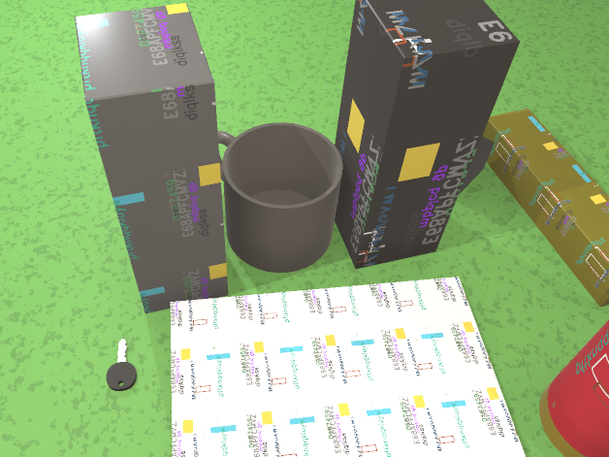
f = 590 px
The mug near (x=282, y=179) vs the key near (x=121, y=371): how much deeper into the scene is the first? I need it in mm.
=> 105 millimeters.
The spot at (x=562, y=186) vs the spot at (x=382, y=71): how much deeper into the scene is the first? I need it in mm.
=> 144 millimeters.
The spot at (x=322, y=123) vs the box near (x=158, y=147): how much deeper into the scene is the first? I need it in mm.
=> 265 millimeters.
The spot at (x=20, y=84) vs the spot at (x=332, y=239): how much deeper into the scene is the first? I need it in mm.
=> 98 millimeters.
The spot at (x=106, y=207) vs the spot at (x=181, y=390): how much deeper into the scene is the first? I need it in mm.
=> 109 millimeters.
